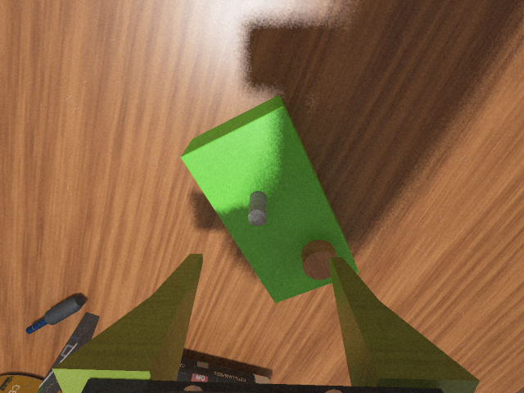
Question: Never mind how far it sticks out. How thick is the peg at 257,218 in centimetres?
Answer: about 1.0 cm

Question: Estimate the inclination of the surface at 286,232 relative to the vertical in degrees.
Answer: about 90°

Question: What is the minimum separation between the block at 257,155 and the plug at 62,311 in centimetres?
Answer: about 15.2 cm

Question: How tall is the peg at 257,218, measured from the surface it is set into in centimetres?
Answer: about 2.2 cm

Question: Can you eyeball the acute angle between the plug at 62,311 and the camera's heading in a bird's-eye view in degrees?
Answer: about 56°

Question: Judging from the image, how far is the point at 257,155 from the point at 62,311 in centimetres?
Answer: about 21.3 cm

